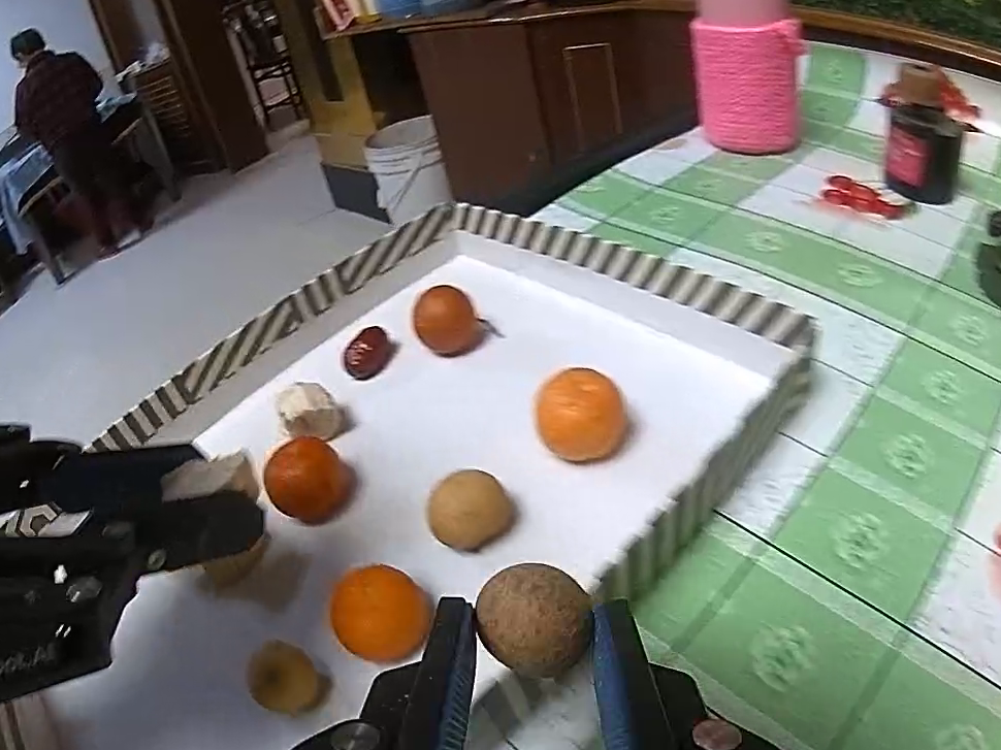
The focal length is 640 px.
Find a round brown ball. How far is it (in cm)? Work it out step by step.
Pixel: (531, 608)
Opposite edges: (487, 583), (582, 654)
Span in the image = sqrt((582 - 487)**2 + (654 - 583)**2) = 119 px
Actual span ~ 2.2 cm
Depth = focal length * actual span / span in the image = 640 * 2.2 / 119 = 11.8 cm
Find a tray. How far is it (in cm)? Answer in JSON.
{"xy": [709, 365], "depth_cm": 26.0}
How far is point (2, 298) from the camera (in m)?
2.827
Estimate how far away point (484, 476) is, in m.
0.213
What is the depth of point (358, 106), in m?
1.855
